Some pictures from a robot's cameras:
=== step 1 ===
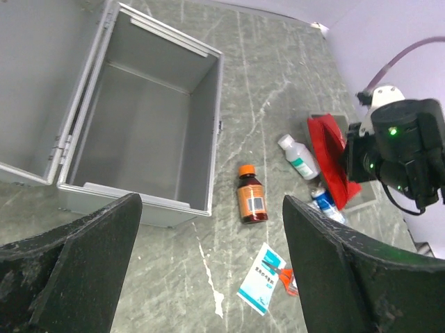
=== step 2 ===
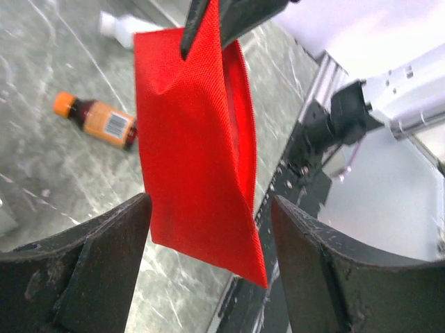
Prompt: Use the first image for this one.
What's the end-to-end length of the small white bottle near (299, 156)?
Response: close to 10.7 cm

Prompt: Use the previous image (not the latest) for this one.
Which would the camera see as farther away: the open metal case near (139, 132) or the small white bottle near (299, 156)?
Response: The small white bottle lies farther out.

